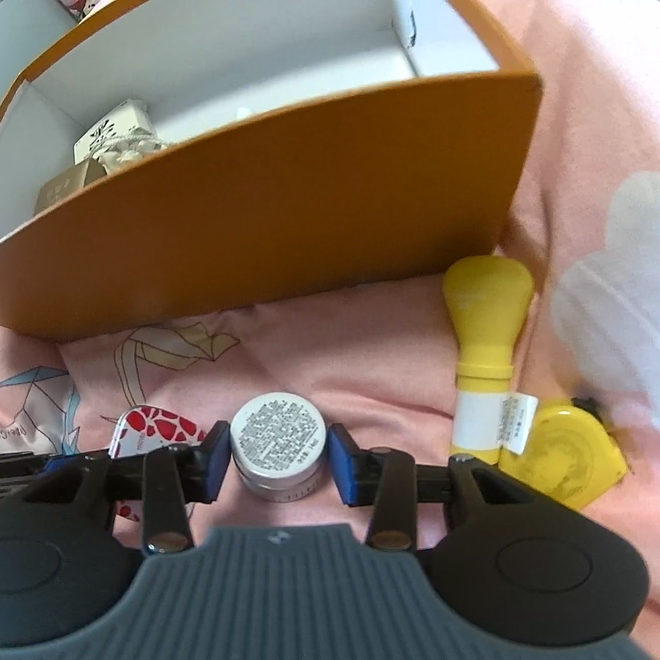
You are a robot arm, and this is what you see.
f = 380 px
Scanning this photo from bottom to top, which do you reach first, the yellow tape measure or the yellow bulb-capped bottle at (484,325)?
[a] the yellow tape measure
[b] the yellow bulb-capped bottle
a
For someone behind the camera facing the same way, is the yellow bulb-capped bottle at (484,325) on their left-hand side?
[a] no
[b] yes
a
